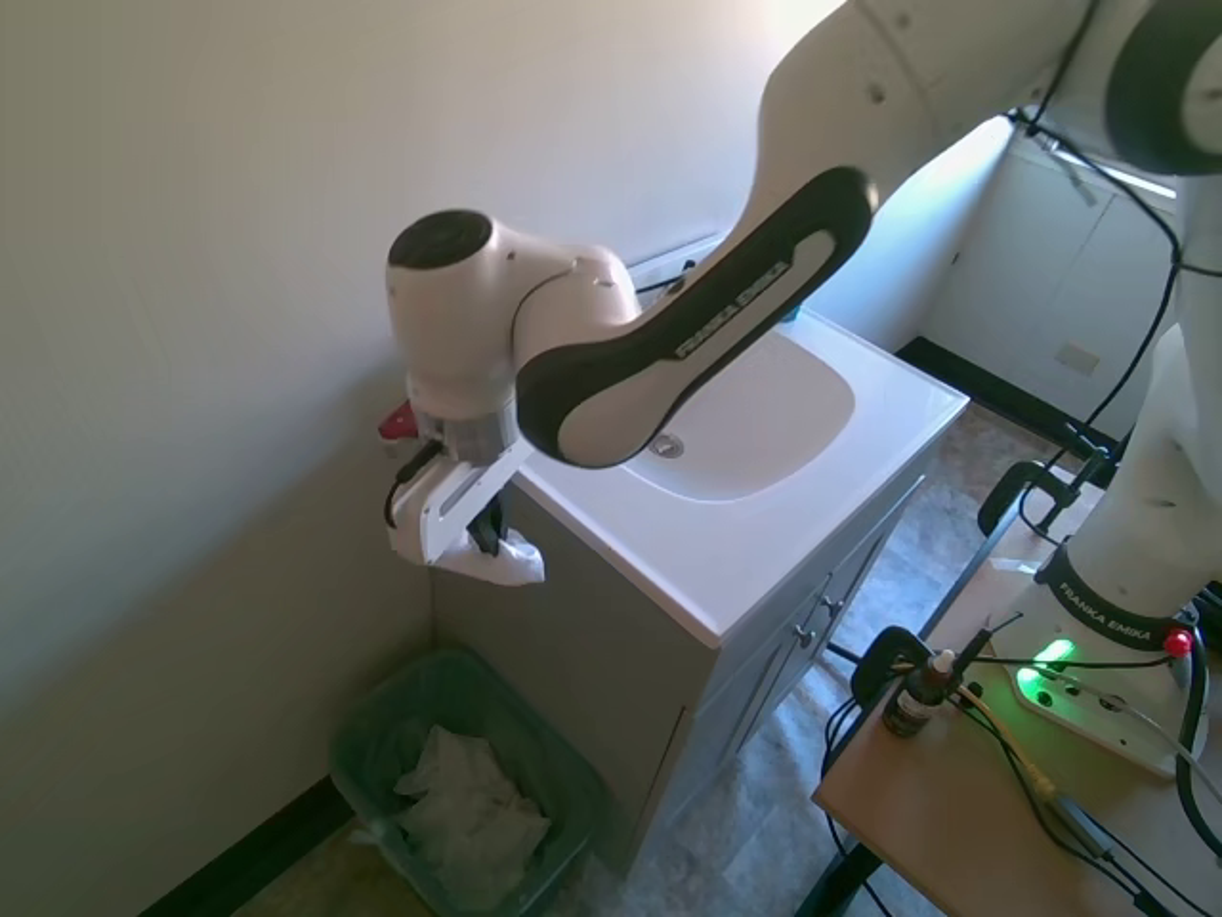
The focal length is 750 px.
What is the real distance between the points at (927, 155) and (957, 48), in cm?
6.0
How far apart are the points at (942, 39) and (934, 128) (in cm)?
4.7
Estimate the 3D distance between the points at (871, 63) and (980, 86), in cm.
6.4
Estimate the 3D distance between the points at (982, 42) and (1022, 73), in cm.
3.9
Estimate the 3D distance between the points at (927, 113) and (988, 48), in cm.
4.3
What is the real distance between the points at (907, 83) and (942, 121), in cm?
3.3
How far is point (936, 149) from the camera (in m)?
0.459
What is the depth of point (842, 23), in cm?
44.3
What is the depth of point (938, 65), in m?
0.422
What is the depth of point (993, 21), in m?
0.413
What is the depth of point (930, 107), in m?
0.433
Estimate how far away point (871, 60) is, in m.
0.429
